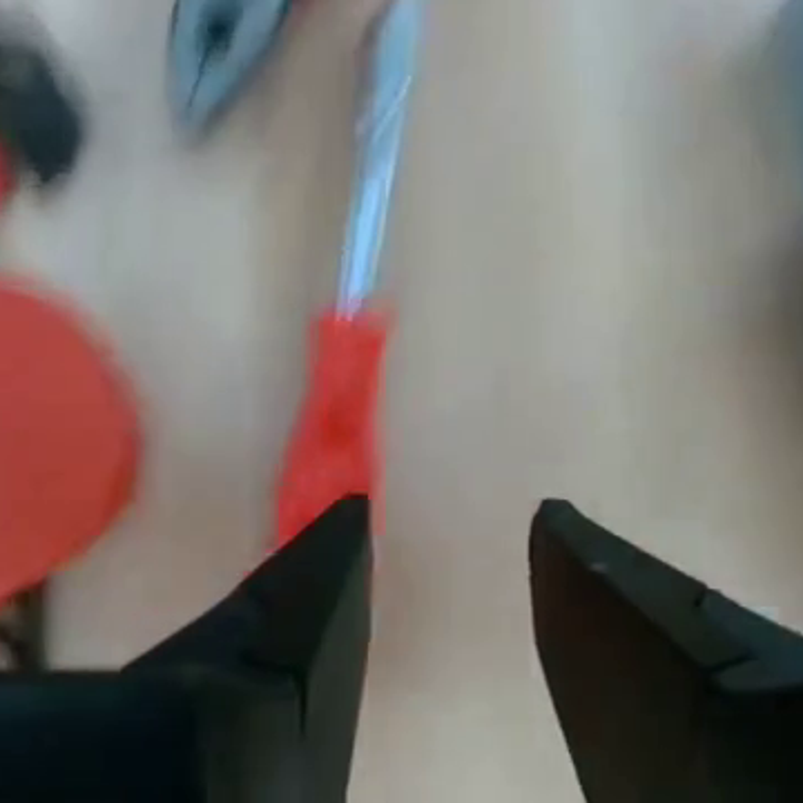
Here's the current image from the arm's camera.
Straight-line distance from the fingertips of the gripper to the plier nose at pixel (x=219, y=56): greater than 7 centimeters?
yes
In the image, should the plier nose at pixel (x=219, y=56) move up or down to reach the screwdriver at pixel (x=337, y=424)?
down
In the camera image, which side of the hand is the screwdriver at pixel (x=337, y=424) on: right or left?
left
